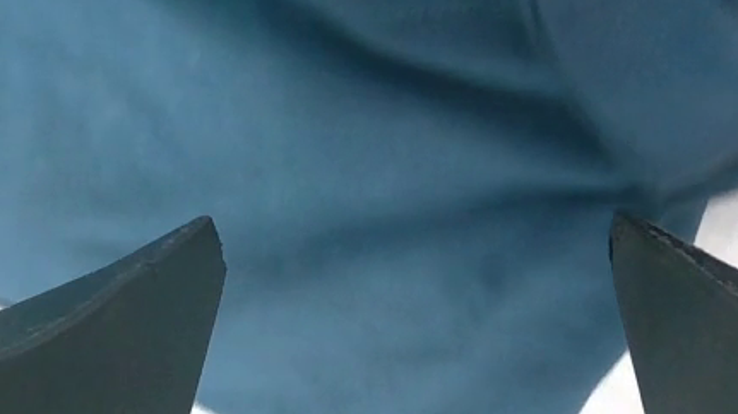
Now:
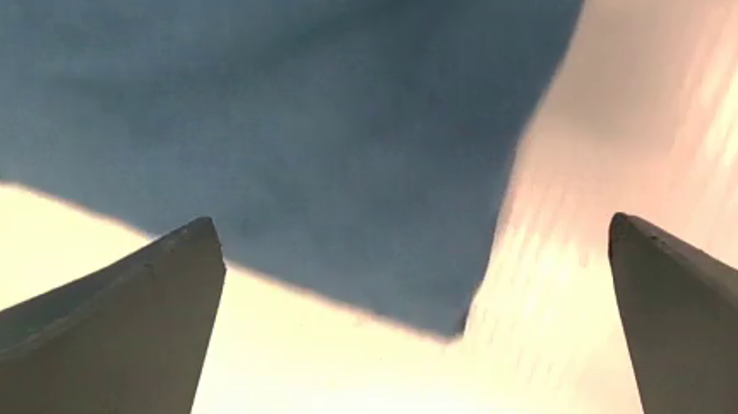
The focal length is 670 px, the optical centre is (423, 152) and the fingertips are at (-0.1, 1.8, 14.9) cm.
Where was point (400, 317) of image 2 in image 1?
out of view
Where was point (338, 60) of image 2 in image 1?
[390, 267]
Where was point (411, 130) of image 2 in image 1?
[468, 352]
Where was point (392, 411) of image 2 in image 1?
out of view
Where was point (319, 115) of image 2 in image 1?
[367, 319]
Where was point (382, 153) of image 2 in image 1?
[435, 369]
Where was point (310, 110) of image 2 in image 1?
[360, 312]
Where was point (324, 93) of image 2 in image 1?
[375, 297]
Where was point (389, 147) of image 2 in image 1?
[443, 365]
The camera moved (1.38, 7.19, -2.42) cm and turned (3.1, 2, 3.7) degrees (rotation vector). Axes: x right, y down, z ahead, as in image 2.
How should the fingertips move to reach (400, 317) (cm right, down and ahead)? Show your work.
Same point in image 1: out of view, so can't triangulate
Depth by eye: about 23.8 cm
Right of the camera = (x - centre x) * depth / focal length = (400 - 423) * 23.8 / 670 = -0.8 cm
Down from the camera = (y - centre y) * depth / focal length = (317 - 152) * 23.8 / 670 = 5.9 cm
From the fingertips = (right, down, depth) - fingertips = (-0.8, 5.9, 23.8) - (-0.1, 1.8, 14.9) = (-0.7, 4.1, 8.9) cm
Is that point where the fingertips would close? no
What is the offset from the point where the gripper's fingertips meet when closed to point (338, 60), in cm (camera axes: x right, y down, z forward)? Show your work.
Same point in image 1: (390, 267)
Lens distortion: small
Corrected for the turn = (390, 267) rotated by (-3.1, -2, -3.7) degrees = (375, 308)
Shift in y = 308 - 60 = 248 px
Pixels from centre = 308 - 152 = 156 px
Depth = (focal length * move down - pixels from centre * move ahead) / shift = (670 * 7.19 - 156 * (-2.42)) / 248 = (4817.3 - (-377.52)) / 248 = 5194.82 / 248 = 20.9 cm
Right of the camera = (x - centre x) * depth / focal length = (338 - 423) * 20.9 / 670 = -2.7 cm
Down from the camera = (y - centre y) * depth / focal length = (60 - 152) * 20.9 / 670 = -2.9 cm
From the fingertips = (right, down, depth) - fingertips = (-2.7, -2.9, 20.9) - (-0.1, 1.8, 14.9) = (-2.6, -4.7, 6.0) cm
Is that point where the fingertips would close? no
